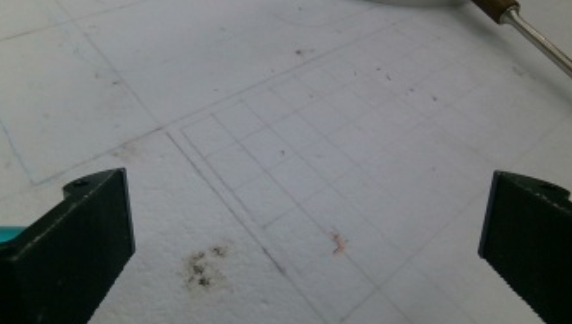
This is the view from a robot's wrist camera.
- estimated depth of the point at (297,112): 21 cm
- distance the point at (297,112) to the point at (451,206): 9 cm
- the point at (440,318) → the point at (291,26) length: 21 cm
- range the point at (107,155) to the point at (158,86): 5 cm
